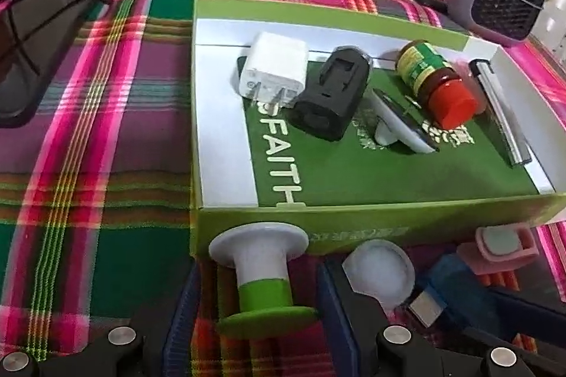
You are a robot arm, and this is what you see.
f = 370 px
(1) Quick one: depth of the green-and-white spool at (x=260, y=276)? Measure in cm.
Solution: 11 cm.
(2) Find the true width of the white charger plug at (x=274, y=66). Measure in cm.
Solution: 3 cm.
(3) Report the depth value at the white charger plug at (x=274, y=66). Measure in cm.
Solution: 18 cm.
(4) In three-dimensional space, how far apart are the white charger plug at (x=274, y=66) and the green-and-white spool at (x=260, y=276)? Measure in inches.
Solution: 4 in.
